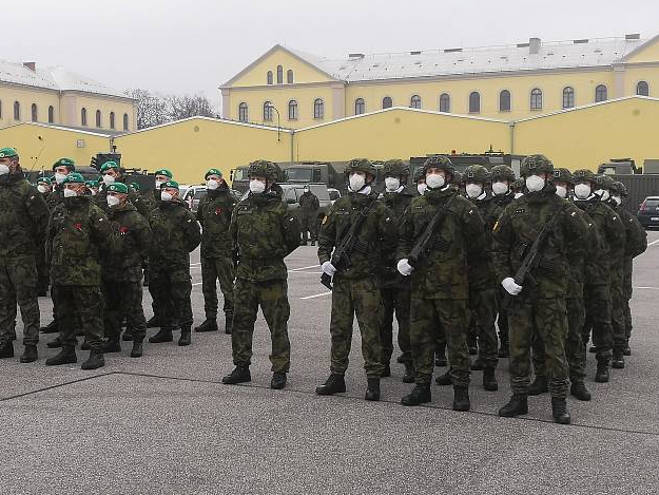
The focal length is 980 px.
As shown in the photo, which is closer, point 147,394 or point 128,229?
point 147,394

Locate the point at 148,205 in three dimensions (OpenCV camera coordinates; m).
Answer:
(-2.42, -0.56, 12.97)

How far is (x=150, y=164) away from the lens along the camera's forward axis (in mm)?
61461

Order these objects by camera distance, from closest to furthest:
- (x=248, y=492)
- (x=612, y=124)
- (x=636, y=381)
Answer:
(x=248, y=492), (x=636, y=381), (x=612, y=124)

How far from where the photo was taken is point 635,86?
7485cm

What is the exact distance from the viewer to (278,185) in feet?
29.2

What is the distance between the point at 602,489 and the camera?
226 inches

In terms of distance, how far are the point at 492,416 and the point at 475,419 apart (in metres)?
0.18

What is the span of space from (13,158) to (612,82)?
71626 mm

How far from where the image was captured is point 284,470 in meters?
6.05

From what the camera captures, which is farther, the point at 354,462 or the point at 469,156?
the point at 469,156

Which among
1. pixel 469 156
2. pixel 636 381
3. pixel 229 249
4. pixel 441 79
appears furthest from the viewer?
pixel 441 79

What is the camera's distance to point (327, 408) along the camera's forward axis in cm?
775

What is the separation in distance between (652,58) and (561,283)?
71.8 m

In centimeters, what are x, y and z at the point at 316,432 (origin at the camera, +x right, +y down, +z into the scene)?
(-9, 133, 700)

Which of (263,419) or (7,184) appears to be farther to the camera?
(7,184)

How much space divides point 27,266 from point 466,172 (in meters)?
4.48

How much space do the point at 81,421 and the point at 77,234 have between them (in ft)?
9.11

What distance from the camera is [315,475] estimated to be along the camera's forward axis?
5.94m

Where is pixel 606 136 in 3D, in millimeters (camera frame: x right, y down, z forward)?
(14704, -5869, 52333)

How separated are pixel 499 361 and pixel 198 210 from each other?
4.30 m

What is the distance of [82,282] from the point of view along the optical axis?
9491mm

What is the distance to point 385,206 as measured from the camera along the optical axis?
837 cm
